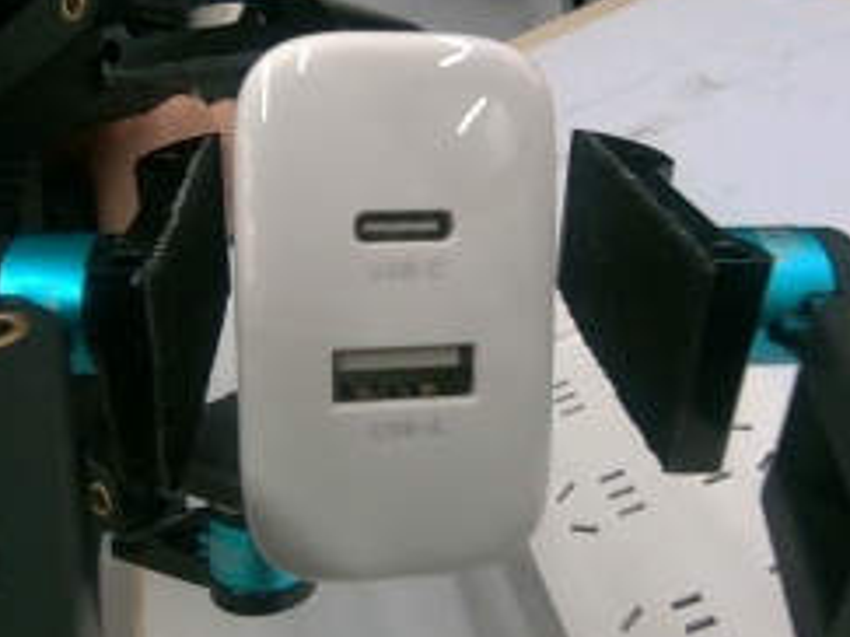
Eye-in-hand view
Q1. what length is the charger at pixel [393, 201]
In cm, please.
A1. Around 4.6 cm

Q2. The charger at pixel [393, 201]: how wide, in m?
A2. Around 0.026 m

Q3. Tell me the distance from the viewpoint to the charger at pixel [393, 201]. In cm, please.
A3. Around 6.2 cm

